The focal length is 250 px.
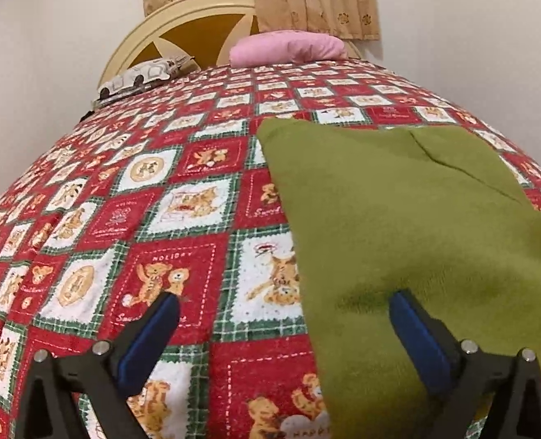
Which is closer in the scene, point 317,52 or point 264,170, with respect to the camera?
point 264,170

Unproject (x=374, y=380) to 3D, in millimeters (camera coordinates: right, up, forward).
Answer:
(45, -71, 87)

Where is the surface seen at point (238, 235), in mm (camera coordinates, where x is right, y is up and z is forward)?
(-24, -12, 191)

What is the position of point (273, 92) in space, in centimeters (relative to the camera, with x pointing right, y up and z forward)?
(0.6, 30.0, 54.0)

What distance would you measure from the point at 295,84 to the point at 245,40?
2.484ft

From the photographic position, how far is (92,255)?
195 mm

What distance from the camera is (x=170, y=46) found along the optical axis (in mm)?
1238

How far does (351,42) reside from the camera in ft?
4.108

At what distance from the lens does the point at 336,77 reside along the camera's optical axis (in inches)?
25.18

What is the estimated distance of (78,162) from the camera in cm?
42.3

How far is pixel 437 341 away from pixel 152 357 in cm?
9.9

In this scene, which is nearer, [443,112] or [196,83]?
[443,112]

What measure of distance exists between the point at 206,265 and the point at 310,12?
1.613m

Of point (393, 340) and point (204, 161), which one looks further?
point (204, 161)

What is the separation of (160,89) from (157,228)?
3.497 ft

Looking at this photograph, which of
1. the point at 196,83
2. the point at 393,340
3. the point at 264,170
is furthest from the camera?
the point at 196,83

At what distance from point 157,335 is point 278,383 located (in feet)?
0.204

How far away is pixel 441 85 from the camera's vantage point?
51.59 inches

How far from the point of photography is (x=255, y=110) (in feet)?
1.449

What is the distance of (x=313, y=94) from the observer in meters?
0.500

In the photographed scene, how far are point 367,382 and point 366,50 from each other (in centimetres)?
183.7

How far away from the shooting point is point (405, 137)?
0.208 metres

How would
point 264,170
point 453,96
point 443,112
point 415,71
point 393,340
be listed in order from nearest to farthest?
1. point 393,340
2. point 264,170
3. point 443,112
4. point 453,96
5. point 415,71
